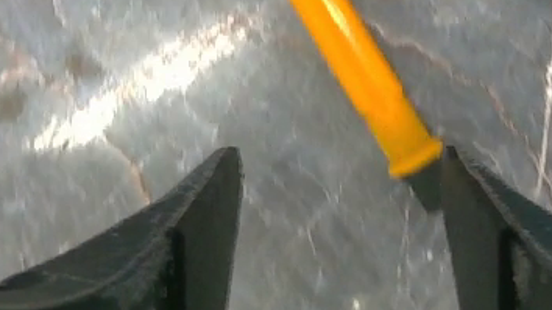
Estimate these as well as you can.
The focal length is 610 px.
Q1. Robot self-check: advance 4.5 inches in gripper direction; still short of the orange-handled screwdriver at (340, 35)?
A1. Nope

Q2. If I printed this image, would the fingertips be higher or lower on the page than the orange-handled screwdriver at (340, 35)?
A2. Lower

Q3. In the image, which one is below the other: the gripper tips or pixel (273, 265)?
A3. Pixel (273, 265)

